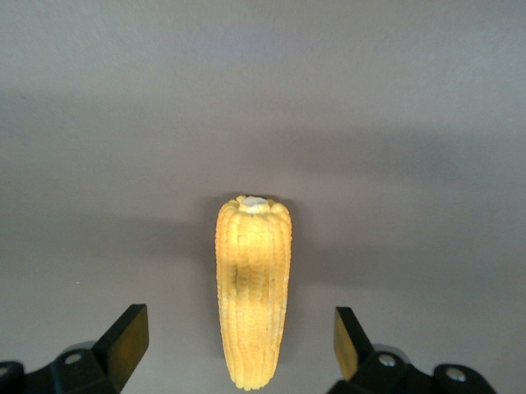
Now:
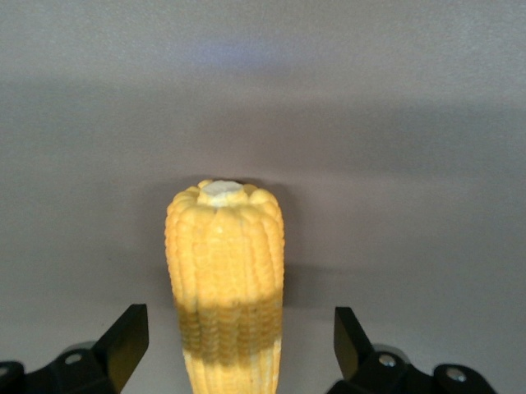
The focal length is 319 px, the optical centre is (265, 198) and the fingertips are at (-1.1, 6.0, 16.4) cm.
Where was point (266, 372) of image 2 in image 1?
[276, 325]
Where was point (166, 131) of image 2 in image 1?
[213, 155]
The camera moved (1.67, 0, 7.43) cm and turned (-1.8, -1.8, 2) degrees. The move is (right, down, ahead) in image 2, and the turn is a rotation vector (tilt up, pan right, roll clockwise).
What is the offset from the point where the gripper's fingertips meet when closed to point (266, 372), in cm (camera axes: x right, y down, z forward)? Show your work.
In image 1: (276, 325)
Lens distortion: small
With the camera's turn undone = (276, 325) rotated by (1.8, 1.8, -2) degrees = (290, 313)
Disparity in y = 313 - 372 = -59 px
Pixels from centre = 313 - 198 = 115 px
Depth = (focal length * move down - pixels from centre * move ahead) / disparity = (319 * 0 - 115 * 7.43) / (-59) = (0 - 854.45) / (-59) = -854.45 / (-59) = 14.5 cm
Right of the camera = (x - centre x) * depth / focal length = (266 - 265) * 14.5 / 319 = 0.0 cm
Down from the camera = (y - centre y) * depth / focal length = (372 - 198) * 14.5 / 319 = 7.9 cm
Offset = (right, down, depth) - fingertips = (0.0, 7.9, 14.5) - (-1.1, 6.0, 16.4) = (1.1, 1.9, -1.9) cm
Between the fingers? no
